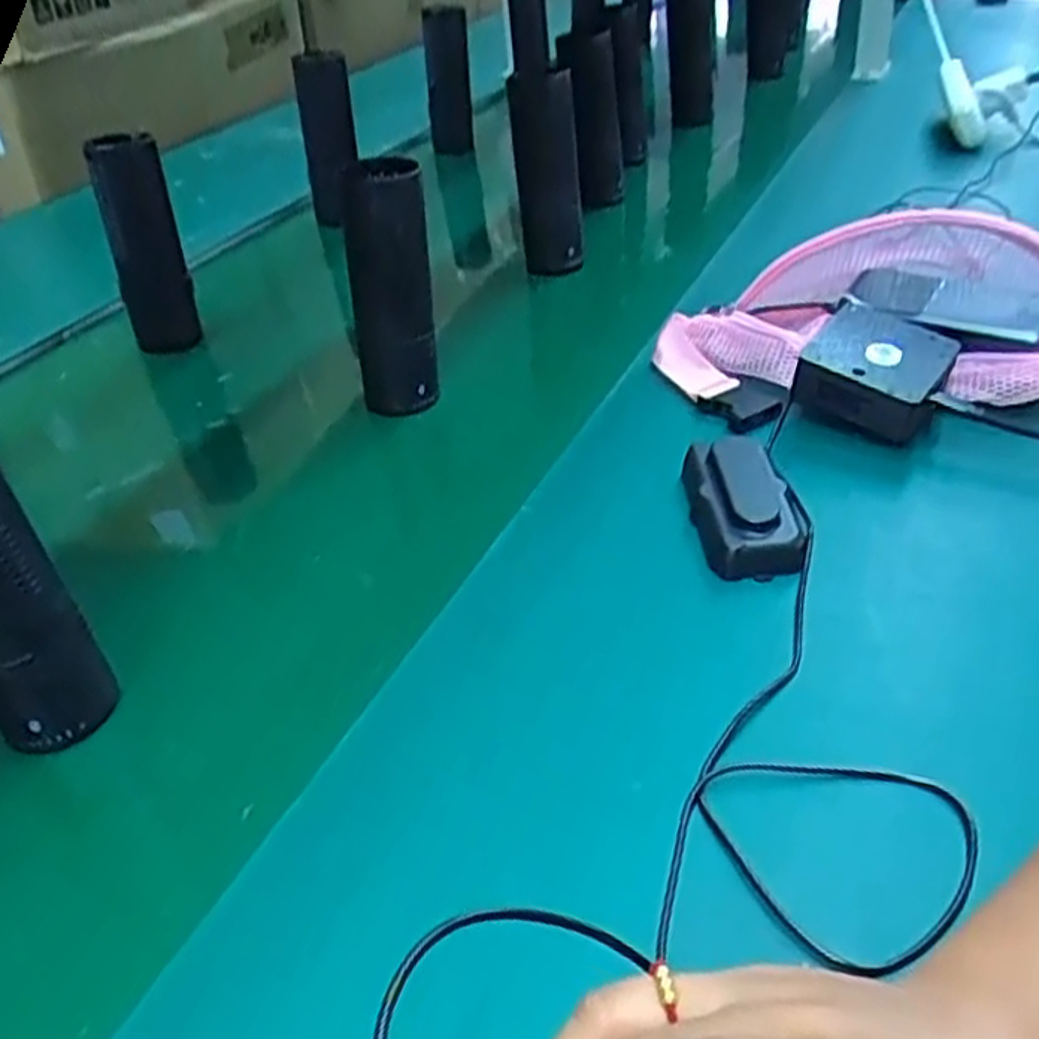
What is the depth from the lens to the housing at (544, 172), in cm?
81.7
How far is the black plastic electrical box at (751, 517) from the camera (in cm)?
51.8
